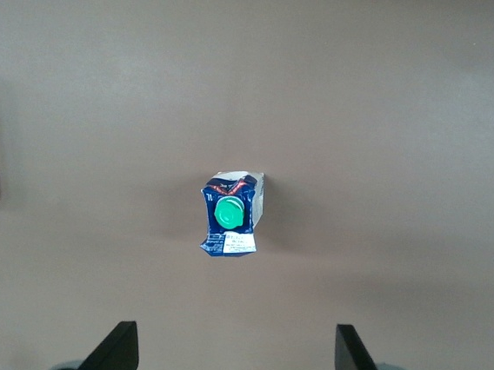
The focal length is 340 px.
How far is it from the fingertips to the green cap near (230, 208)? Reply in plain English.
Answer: Right now, the green cap near (230, 208) is 204 mm from the gripper tips.
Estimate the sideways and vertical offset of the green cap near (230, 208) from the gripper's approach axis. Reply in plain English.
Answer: The alignment correction needed for the green cap near (230, 208) in the gripper's frame is 21 mm to the left and 39 mm up.
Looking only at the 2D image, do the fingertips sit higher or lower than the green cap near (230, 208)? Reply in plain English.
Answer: In the 2D image, the fingertips appear lower than the green cap near (230, 208).
